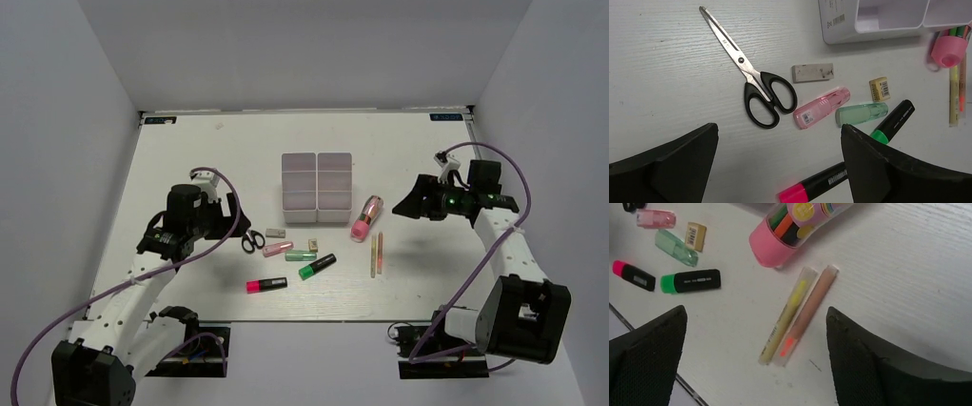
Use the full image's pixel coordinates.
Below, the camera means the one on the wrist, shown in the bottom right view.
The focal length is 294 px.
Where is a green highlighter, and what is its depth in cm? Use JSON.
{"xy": [689, 281], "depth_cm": 37.4}
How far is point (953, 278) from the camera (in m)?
0.213
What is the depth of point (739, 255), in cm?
33.8
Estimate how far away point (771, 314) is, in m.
0.316
